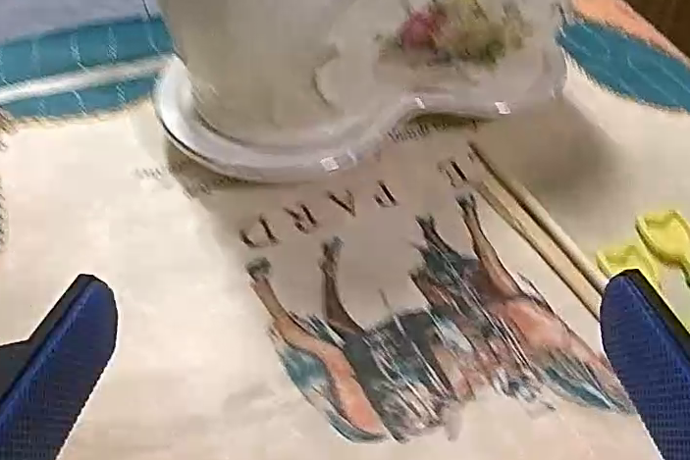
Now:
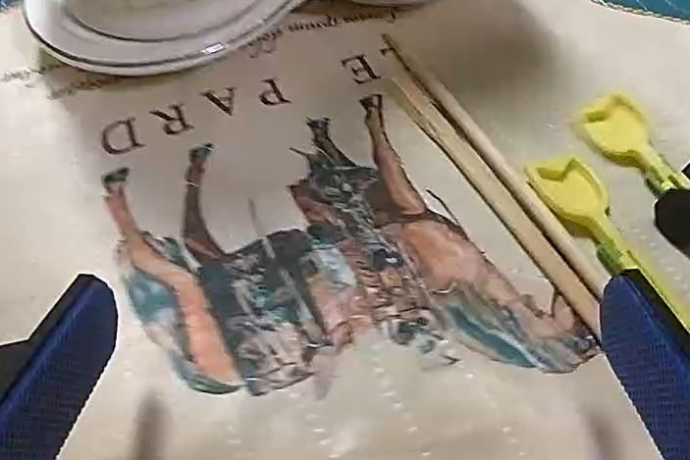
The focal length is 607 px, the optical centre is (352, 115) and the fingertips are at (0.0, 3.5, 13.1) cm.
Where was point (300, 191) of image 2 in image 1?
[420, 279]
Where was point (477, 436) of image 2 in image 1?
out of view
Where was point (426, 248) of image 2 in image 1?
[522, 321]
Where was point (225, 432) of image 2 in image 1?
out of view
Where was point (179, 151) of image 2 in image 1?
[312, 245]
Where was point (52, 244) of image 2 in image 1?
[208, 326]
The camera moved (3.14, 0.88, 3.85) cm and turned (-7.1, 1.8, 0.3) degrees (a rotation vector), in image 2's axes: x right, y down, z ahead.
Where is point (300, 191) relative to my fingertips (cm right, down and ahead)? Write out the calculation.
In image 1: (420, 279)
Lens distortion: small
Corrected for the turn = (420, 279) rotated by (7.1, -1.8, -0.3) degrees = (400, 200)
Shift in x = 400 - 300 = 100 px
Pixels from centre = 400 - 352 = 48 px
Depth = (focal length * move right - pixels from centre * move ahead) / shift = (607 * 3.14 - 48 * 3.85) / 100 = (1905.98 - 184.8) / 100 = 1721.18 / 100 = 17.2 cm
Right of the camera = (x - centre x) * depth / focal length = (300 - 352) * 17.2 / 607 = -1.5 cm
Down from the camera = (y - centre y) * depth / focal length = (191 - 115) * 17.2 / 607 = 2.2 cm
From the fingertips = (right, down, depth) - fingertips = (-1.5, 2.2, 17.2) - (0.0, 3.5, 13.1) = (-1.5, -1.3, 4.1) cm
Would the fingertips close on that exact spot? no
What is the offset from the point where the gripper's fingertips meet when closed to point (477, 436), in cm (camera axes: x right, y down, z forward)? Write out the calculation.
In image 1: out of view, so can't triangulate
Depth: about 12.4 cm
Right of the camera: about 2.9 cm
Down from the camera: about 7.5 cm
From the fingertips = (right, down, depth) - fingertips = (2.9, 7.5, 12.4) - (0.0, 3.5, 13.1) = (2.9, 4.0, -0.7) cm
Would the fingertips close on that exact spot? no
